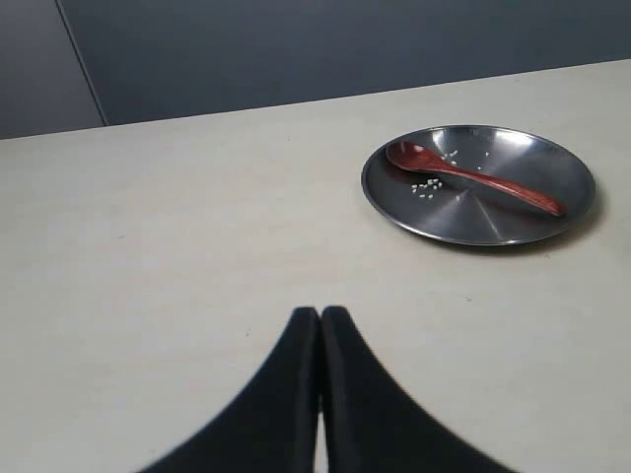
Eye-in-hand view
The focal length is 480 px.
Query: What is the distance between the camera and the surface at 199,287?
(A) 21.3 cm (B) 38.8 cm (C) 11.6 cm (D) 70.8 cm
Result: B
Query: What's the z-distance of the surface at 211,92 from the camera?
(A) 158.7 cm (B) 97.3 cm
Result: B
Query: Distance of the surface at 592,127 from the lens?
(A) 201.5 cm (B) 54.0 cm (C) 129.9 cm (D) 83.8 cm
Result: B
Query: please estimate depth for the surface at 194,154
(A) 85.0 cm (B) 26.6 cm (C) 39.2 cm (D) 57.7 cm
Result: D
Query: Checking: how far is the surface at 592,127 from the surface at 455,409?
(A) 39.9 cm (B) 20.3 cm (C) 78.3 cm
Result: A
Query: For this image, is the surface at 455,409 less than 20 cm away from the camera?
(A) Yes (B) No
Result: B
